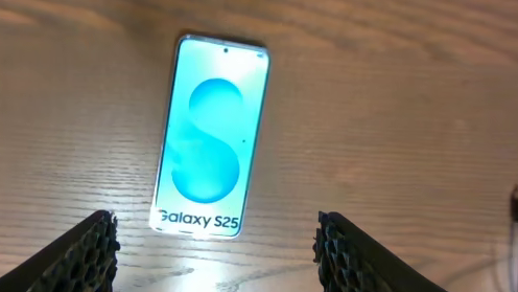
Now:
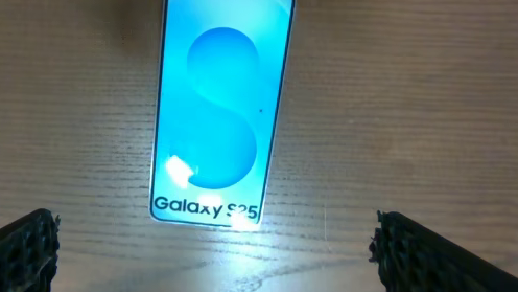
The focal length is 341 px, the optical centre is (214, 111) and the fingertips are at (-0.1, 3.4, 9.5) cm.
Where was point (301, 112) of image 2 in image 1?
[272, 144]
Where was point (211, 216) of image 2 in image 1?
[201, 226]
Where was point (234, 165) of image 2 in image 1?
[222, 184]
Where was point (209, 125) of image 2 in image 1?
[204, 151]
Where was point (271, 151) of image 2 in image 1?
[250, 173]
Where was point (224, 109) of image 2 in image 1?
[216, 139]
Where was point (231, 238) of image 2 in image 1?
[214, 246]
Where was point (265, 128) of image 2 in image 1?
[246, 154]
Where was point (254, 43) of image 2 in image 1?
[240, 91]
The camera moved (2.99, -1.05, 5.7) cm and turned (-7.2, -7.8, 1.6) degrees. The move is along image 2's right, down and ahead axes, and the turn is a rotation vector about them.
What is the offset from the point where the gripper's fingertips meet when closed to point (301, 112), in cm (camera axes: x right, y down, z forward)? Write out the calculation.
In image 1: (272, 144)
Lens distortion: small
Corrected for the turn = (272, 144) rotated by (7.2, 7.8, -1.6) degrees = (321, 99)
Parallax in x = 321 − 301 = 20 px
Pixels from centre = 321 − 214 = 107 px
Depth = (focal length × move right − pixels from centre × move ahead) ÷ parallax = (341 × 2.99 − 107 × 5.7) ÷ 20 = (1019.59 − 609.9) ÷ 20 = 409.69 ÷ 20 = 20.5 cm
Right of the camera = (x − centre x) × depth ÷ focal length = (301 − 214) × 20.5 ÷ 341 = 5.2 cm
Down from the camera = (y − centre y) × depth ÷ focal length = (112 − 111) × 20.5 ÷ 341 = 0.1 cm
Offset = (right, down, depth) − fingertips = (5.2, 0.1, 20.5) − (-0.1, 3.4, 9.5) = (5.3, -3.3, 11.0) cm
Is that point where the fingertips would close? no
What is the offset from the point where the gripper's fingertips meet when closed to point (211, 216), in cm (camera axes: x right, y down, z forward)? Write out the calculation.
In image 1: (201, 226)
Lens distortion: small
Corrected for the turn = (201, 226) rotated by (7.2, 7.8, -1.6) degrees = (250, 180)
Parallax in x = 250 − 211 = 39 px
Pixels from centre = 250 − 214 = 36 px
Depth = (focal length × move right − pixels from centre × move ahead) ÷ parallax = (341 × 2.99 − 36 × 5.7) ÷ 39 = (1019.59 − 205.2) ÷ 39 = 814.39 ÷ 39 = 20.9 cm
Right of the camera = (x − centre x) × depth ÷ focal length = (211 − 214) × 20.9 ÷ 341 = -0.2 cm
Down from the camera = (y − centre y) × depth ÷ focal length = (216 − 111) × 20.9 ÷ 341 = 6.4 cm
Offset = (right, down, depth) − fingertips = (-0.2, 6.4, 20.9) − (-0.1, 3.4, 9.5) = (-0.1, 3.0, 11.4) cm
Is that point where the fingertips would close? no
